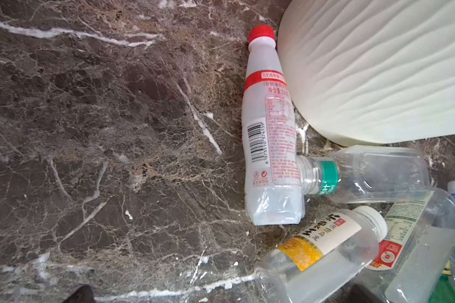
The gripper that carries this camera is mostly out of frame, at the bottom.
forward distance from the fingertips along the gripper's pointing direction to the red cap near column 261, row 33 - 9.9 in
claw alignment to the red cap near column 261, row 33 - 1.9 in to the right, 2.8 in up
